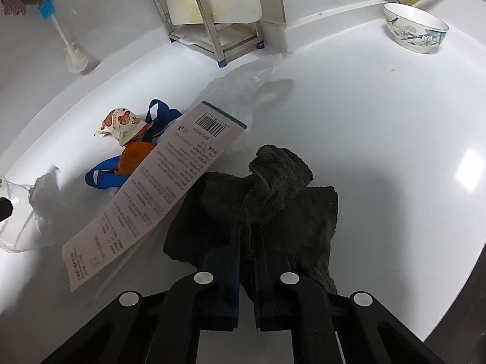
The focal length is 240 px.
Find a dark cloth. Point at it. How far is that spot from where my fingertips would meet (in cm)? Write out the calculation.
Where the fingertips would meet: at (246, 242), depth ≈ 12.9 cm
Dark cloth: at (296, 217), depth ≈ 12.8 cm
Forward = object depth − fingertip depth = 12.8 − 12.9 = -0.1 cm
Right of the fingertips ≈ 2.8 cm
Down from the fingertips ≈ -1.5 cm
Total distance = √(forward² + right² + down²) = √((-0.1)² + 2.8² + (-1.5)²) = 3.2 cm
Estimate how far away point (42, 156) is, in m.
0.314
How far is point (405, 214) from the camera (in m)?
0.150
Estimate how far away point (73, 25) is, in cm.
28.4
